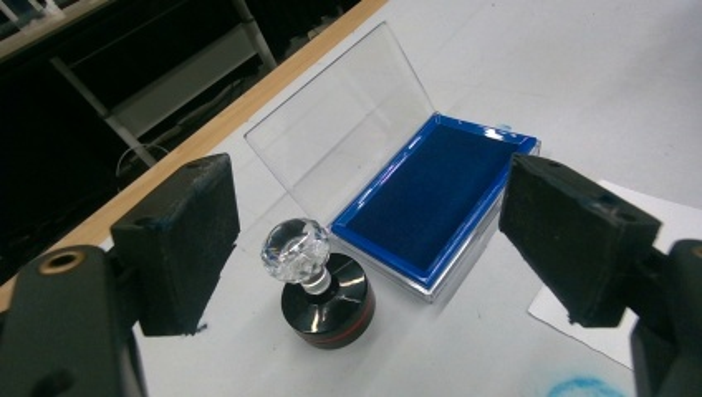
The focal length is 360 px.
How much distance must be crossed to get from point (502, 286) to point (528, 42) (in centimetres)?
26.9

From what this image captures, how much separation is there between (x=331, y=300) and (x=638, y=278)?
0.503 ft

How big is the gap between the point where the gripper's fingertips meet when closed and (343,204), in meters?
0.174

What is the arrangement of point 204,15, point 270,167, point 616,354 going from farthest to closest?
point 204,15 > point 270,167 > point 616,354

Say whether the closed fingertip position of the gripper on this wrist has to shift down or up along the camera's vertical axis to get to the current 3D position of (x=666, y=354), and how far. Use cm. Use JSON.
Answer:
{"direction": "down", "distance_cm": 3.1}

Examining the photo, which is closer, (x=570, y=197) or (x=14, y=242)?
(x=570, y=197)

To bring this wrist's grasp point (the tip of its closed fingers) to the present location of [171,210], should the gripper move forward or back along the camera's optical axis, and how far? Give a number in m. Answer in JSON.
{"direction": "back", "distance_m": 0.036}

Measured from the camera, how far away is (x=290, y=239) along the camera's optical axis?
17.6cm

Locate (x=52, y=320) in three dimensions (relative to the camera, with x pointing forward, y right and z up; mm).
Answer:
(52, -44, -18)

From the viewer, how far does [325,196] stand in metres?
0.275

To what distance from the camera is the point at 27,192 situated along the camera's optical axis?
1.339 metres

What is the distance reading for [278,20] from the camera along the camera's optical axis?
2099 mm

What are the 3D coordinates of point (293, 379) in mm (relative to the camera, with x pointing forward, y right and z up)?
(203, -33, -103)

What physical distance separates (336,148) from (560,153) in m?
0.159

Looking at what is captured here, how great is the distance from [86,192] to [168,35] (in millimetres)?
746

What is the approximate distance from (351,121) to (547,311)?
6.95 inches

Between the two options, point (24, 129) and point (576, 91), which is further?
point (24, 129)

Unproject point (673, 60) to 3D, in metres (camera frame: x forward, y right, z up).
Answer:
(0.278, 0.250, 0.108)

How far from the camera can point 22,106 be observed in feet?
4.097

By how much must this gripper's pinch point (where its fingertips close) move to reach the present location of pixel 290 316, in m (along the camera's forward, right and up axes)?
(0.096, -0.039, -0.071)

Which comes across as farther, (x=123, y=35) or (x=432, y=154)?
(x=123, y=35)

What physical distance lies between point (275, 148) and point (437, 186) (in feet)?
0.367

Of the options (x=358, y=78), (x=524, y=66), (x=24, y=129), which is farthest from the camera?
(x=24, y=129)

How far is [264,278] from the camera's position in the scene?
258 millimetres

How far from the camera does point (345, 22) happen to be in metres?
0.554

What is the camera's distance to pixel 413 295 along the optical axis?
0.216 m

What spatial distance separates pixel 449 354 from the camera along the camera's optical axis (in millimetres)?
188
